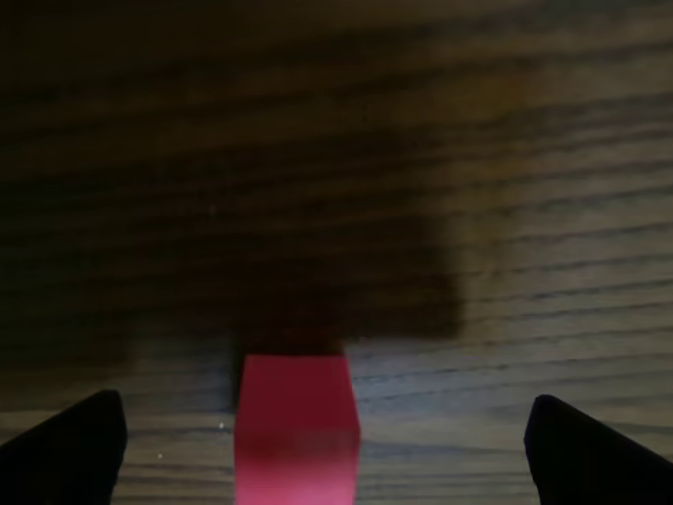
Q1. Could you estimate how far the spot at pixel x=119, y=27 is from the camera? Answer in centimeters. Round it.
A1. 8 centimeters.

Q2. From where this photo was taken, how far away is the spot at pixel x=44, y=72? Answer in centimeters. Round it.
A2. 9 centimeters.

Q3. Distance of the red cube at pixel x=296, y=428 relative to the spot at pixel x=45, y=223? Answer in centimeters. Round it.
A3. 7 centimeters.

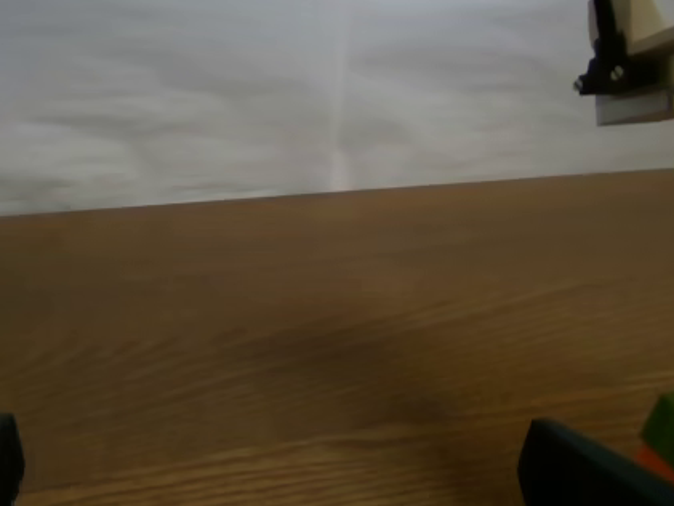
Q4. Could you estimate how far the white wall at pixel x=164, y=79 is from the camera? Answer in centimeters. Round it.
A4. 56 centimeters.

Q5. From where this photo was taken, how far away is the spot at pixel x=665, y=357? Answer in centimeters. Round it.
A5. 44 centimeters.

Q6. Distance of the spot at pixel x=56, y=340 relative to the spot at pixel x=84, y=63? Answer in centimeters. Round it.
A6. 31 centimeters.

